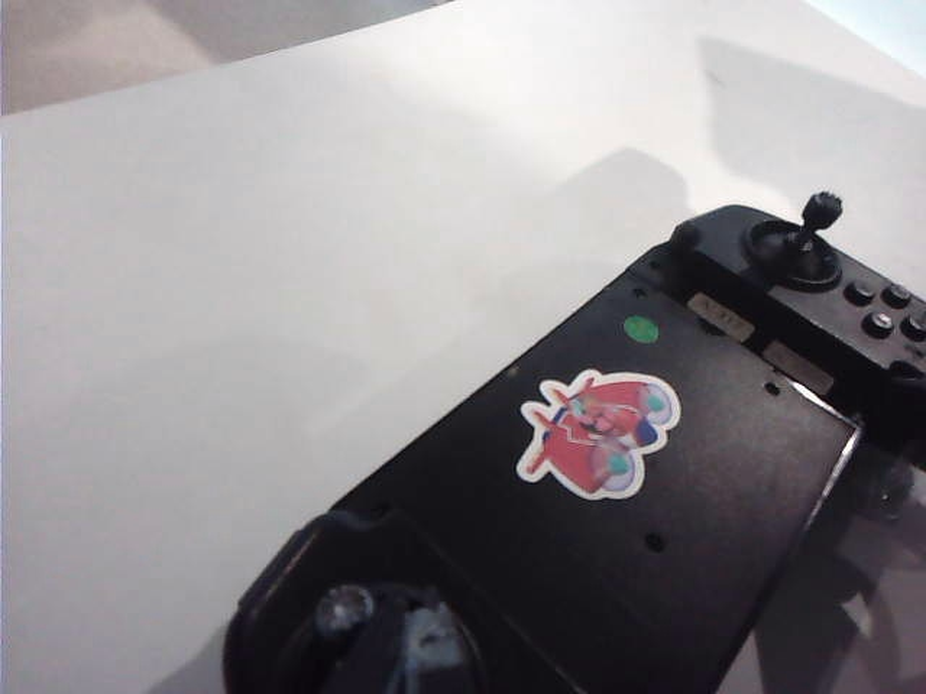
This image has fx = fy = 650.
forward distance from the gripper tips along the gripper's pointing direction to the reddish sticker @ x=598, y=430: 2.7 in
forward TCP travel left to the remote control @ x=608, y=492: 2.1 in
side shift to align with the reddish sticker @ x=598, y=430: right by 1.5 in
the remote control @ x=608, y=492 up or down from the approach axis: down
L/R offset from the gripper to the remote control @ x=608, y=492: right by 1.6 in
